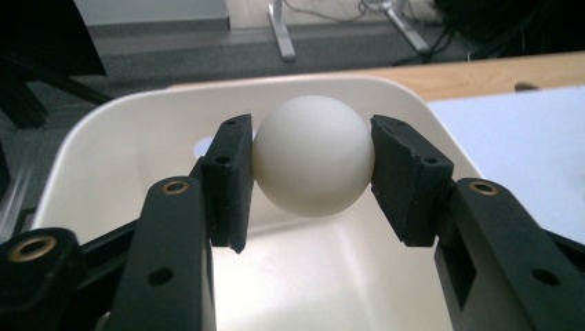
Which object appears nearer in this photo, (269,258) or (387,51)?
(269,258)

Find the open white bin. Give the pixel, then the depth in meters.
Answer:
[104,130], 0.148 meters

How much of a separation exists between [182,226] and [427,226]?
6.8cm

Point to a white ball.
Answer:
[313, 156]

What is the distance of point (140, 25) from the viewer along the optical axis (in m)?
1.543

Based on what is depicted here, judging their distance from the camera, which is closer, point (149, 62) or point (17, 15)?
point (17, 15)

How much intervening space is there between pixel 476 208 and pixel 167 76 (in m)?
1.544

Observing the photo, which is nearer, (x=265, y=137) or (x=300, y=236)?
(x=265, y=137)

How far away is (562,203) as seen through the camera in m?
0.317

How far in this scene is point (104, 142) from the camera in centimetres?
15.0

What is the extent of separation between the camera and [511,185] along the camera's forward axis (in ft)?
1.064

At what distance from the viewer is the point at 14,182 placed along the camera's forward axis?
3.435ft

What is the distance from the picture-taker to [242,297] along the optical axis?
9.16 inches

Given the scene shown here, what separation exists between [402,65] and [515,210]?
1750mm

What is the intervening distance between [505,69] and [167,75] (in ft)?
4.411

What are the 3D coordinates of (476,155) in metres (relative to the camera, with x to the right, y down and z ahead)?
(0.215, -0.012, 0.347)

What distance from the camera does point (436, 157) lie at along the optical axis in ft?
0.273

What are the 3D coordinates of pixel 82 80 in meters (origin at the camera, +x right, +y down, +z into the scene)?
(-0.938, -0.379, 1.325)

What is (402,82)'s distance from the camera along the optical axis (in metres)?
0.454
